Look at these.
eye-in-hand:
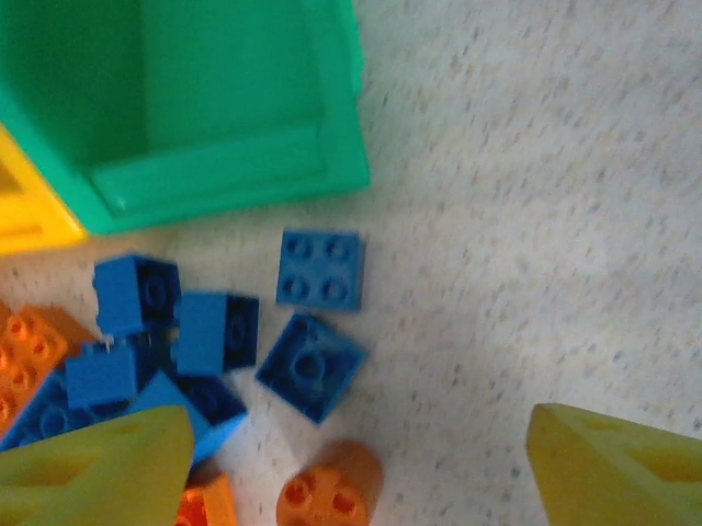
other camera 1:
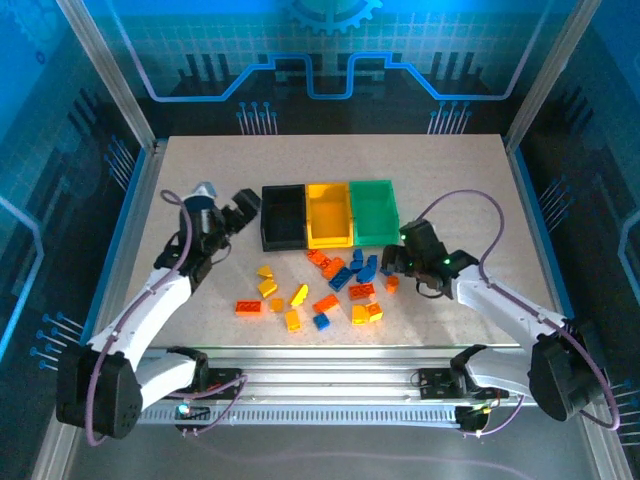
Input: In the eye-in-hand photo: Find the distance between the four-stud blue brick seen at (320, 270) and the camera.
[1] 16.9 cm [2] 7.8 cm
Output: [1]
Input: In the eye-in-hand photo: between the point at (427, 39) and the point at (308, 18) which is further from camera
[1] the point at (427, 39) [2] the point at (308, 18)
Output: [1]
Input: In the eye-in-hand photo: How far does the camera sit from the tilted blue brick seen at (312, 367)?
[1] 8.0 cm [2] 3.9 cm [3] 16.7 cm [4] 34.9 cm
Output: [3]
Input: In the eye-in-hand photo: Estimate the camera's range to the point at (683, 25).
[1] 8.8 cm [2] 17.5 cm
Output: [2]
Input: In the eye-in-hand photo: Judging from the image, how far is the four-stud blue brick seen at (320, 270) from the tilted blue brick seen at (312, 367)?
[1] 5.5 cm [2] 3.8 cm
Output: [2]
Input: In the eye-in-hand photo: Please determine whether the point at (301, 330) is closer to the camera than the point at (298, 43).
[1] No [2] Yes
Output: [2]
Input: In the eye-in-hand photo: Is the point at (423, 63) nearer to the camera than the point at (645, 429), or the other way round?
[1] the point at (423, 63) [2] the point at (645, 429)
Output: [2]
